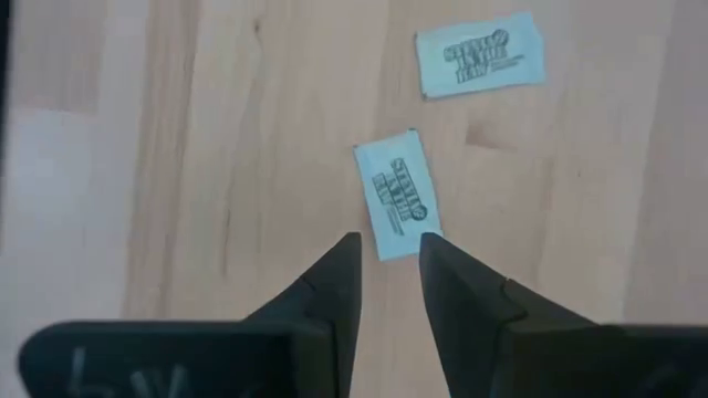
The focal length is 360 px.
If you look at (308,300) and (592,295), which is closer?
(308,300)

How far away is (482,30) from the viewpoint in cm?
17.6

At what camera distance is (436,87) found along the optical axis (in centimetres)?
17.6

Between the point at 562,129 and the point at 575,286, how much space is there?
0.262 feet

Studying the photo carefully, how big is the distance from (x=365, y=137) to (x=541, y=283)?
115 millimetres

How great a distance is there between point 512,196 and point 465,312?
122 mm

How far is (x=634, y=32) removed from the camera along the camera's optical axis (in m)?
0.178

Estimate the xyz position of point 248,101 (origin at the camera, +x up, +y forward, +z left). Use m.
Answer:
(0.048, 0.174, 0.052)

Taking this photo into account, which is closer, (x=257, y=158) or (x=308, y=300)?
(x=308, y=300)

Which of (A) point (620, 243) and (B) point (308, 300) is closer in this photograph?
(B) point (308, 300)

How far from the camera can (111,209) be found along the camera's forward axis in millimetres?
174

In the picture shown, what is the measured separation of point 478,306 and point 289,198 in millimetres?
123

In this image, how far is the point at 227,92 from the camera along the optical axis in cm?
17.4

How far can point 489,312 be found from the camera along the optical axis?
65 millimetres

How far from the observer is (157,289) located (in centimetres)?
17.6

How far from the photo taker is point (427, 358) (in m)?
0.180

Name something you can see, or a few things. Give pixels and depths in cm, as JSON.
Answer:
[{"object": "bench", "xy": [166, 132], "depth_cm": 17.4}]

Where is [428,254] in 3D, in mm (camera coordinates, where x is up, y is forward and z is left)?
(-15, 99, -20)
